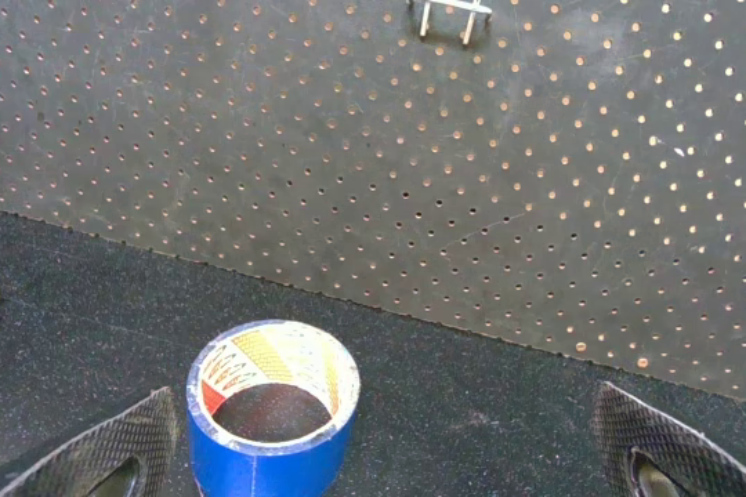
sideways move to the pegboard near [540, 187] (cm): right by 10.5
claw tip to the tape roll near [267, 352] distance (cm): 19.0
depth reading for the pegboard (cm): 31.9
